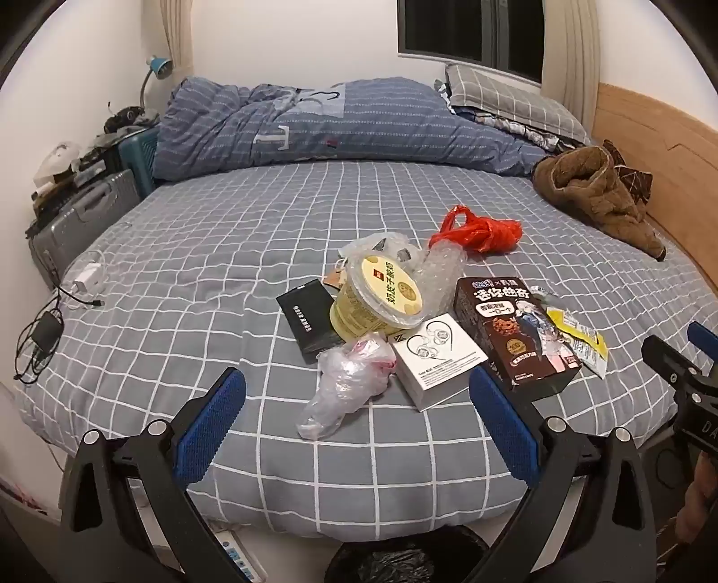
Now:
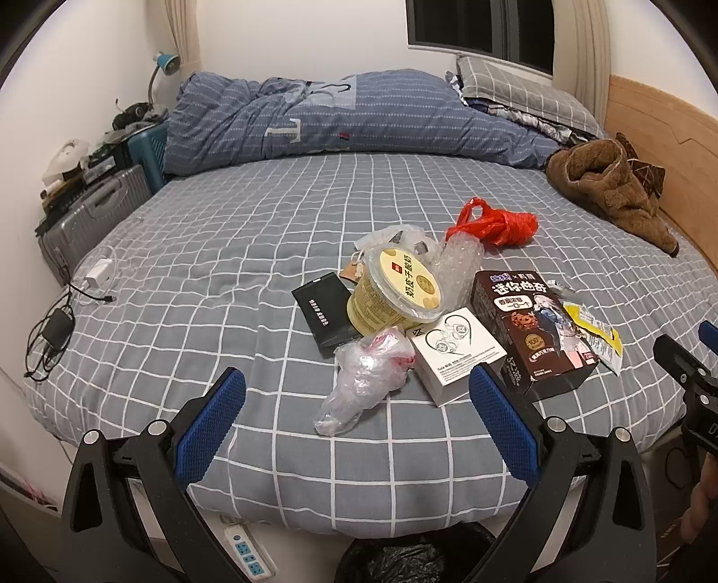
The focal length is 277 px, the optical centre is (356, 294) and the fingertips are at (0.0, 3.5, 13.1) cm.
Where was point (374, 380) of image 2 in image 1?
[355, 385]
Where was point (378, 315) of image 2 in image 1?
[359, 320]
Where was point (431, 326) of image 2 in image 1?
[412, 332]
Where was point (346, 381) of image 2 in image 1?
[327, 386]
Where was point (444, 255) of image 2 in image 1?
[427, 262]
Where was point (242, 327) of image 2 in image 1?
[228, 332]
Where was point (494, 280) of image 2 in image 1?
[476, 287]
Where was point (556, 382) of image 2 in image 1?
[538, 386]
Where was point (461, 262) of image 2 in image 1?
[444, 269]
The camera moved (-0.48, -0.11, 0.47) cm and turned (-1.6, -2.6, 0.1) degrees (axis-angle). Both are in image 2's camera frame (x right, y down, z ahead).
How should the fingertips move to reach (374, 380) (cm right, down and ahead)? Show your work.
In image 1: (355, 385)
Lens distortion: small
With the camera's turn undone = (355, 385) rotated by (1.6, 2.6, -0.1) degrees = (368, 377)
Shift in x = 368 - 374 = -6 px, too small to triangulate
Estimated depth ≈ 20.6 cm
Right of the camera ≈ 1.4 cm
Down from the camera ≈ 6.6 cm
From the fingertips = (right, down, depth) - fingertips = (1.4, 6.6, 20.6) - (0.0, 3.5, 13.1) = (1.4, 3.1, 7.5) cm
If I closed now, would that point be between the fingertips? no
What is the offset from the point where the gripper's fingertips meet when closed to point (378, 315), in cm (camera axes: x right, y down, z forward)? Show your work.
In image 1: (359, 320)
Lens distortion: small
With the camera's turn undone = (359, 320) rotated by (1.6, 2.6, -0.1) degrees = (372, 312)
Shift in x = 372 - 378 = -6 px, too small to triangulate
Estimated depth ≈ 24.5 cm
Right of the camera = (x - centre x) × depth / focal length = (378 - 356) × 24.5 / 277 = 1.9 cm
Down from the camera = (y - centre y) × depth / focal length = (315 - 294) × 24.5 / 277 = 1.9 cm
From the fingertips = (right, down, depth) - fingertips = (1.9, 1.9, 24.5) - (0.0, 3.5, 13.1) = (1.9, -1.6, 11.4) cm
If I closed now, would that point be between the fingertips? no
